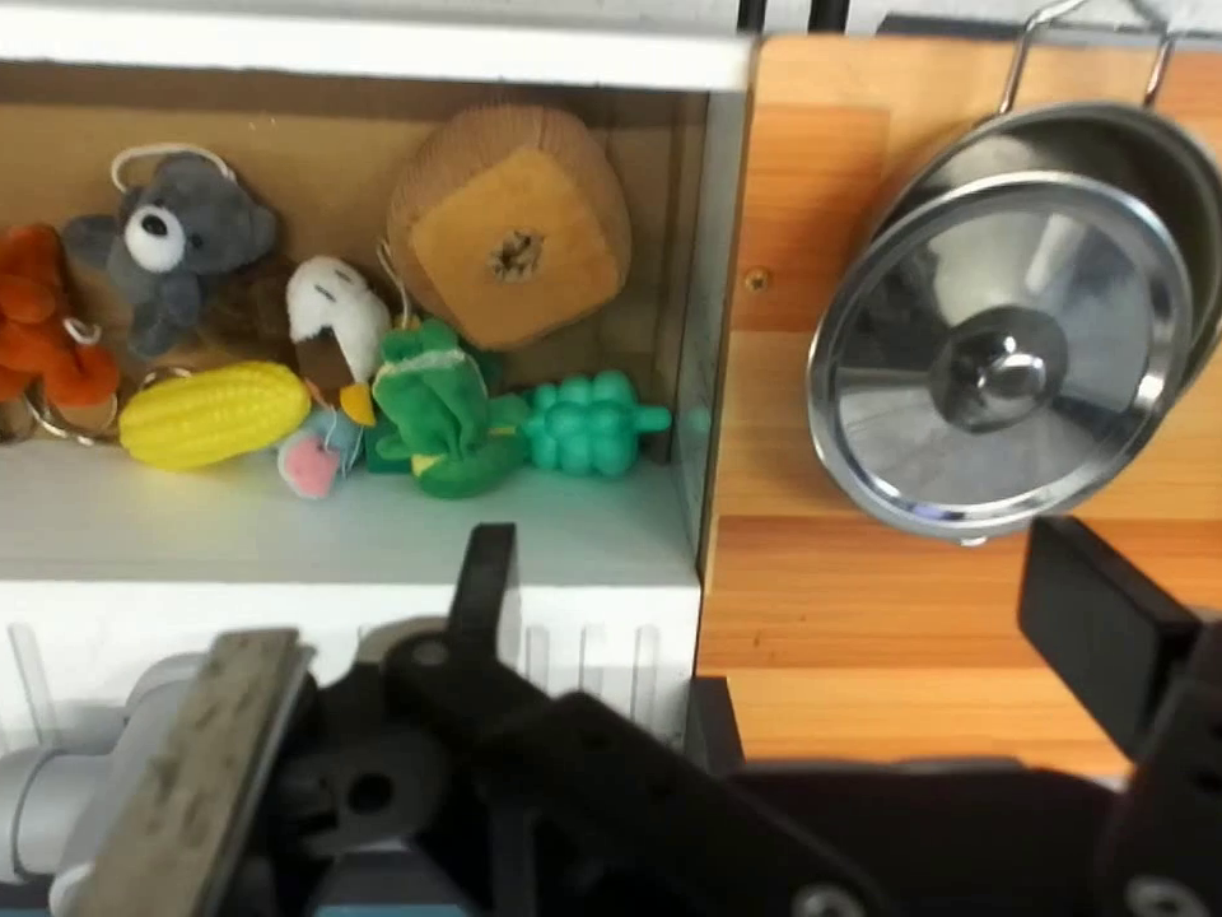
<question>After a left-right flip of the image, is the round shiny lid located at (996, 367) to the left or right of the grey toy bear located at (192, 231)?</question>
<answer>Left</answer>
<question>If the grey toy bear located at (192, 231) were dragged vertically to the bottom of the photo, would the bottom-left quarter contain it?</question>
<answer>Yes</answer>
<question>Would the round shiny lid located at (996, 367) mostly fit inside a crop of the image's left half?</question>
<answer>No</answer>
